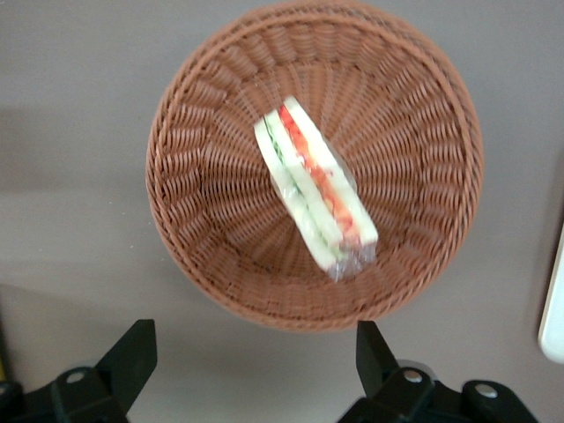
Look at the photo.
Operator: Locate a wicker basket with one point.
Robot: (204, 230)
